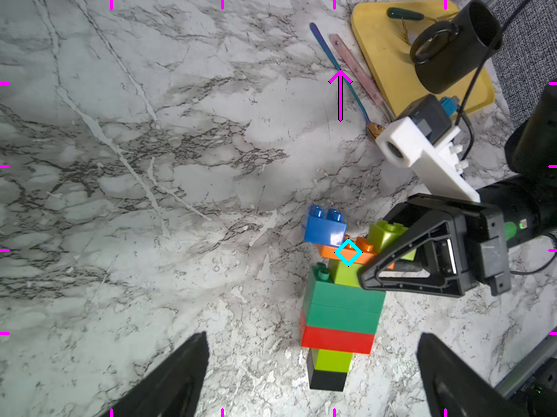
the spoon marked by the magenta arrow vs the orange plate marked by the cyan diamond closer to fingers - the orange plate
